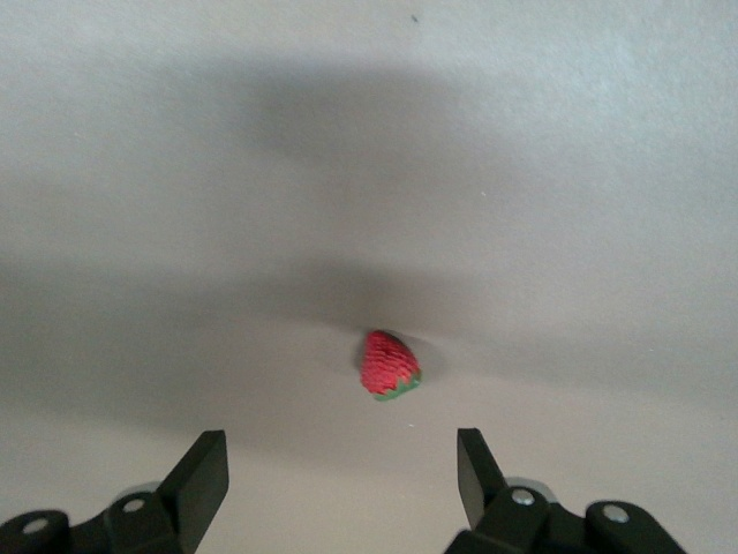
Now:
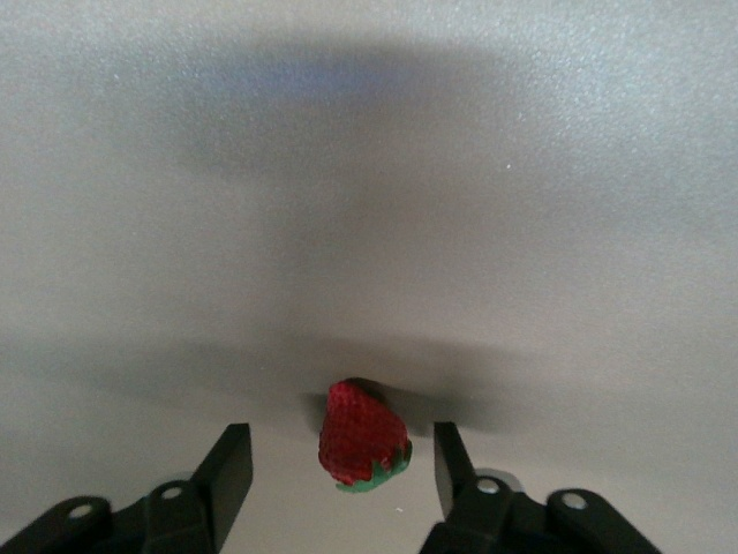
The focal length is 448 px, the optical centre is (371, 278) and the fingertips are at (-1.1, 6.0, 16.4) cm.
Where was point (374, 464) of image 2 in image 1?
[397, 376]
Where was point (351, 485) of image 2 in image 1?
[381, 393]
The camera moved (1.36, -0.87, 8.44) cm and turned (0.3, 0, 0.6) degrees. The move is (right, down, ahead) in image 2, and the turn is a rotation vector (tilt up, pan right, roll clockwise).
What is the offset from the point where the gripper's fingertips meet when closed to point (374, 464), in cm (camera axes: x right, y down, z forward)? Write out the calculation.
Match in image 1: (397, 376)
Lens distortion: small
Corrected for the turn = (397, 376) rotated by (-0.3, 0, -0.6) degrees = (398, 378)
Shift in y = 378 - 464 = -86 px
Pixels from centre = 378 - 278 = 100 px
Depth = (focal length * move down - pixels from centre * move ahead) / shift = (448 * (-0.87) - 100 * 8.44) / (-86) = (-389.76 - 844) / (-86) = -1233.76 / (-86) = 14.3 cm
Right of the camera = (x - centre x) * depth / focal length = (374 - 371) * 14.3 / 448 = 0.1 cm
Down from the camera = (y - centre y) * depth / focal length = (464 - 278) * 14.3 / 448 = 5.9 cm
Offset = (right, down, depth) - fingertips = (0.1, 5.9, 14.3) - (-1.1, 6.0, 16.4) = (1.2, -0.1, -2.1) cm
Between the fingers? yes
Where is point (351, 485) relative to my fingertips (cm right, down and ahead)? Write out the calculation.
Match in image 1: (381, 393)
Lens distortion: small
Corrected for the turn = (381, 393) rotated by (-0.3, 0, -0.6) degrees = (382, 395)
Shift in y = 395 - 485 = -90 px
Pixels from centre = 395 - 278 = 117 px
Depth = (focal length * move down - pixels from centre * move ahead) / shift = (448 * (-0.87) - 117 * 8.44) / (-90) = (-389.76 - 987.48) / (-90) = -1377.24 / (-90) = 15.3 cm
Right of the camera = (x - centre x) * depth / focal length = (351 - 371) * 15.3 / 448 = -0.7 cm
Down from the camera = (y - centre y) * depth / focal length = (485 - 278) * 15.3 / 448 = 7.1 cm
Offset = (right, down, depth) - fingertips = (-0.7, 7.1, 15.3) - (-1.1, 6.0, 16.4) = (0.4, 1.1, -1.1) cm
Between the fingers? maybe
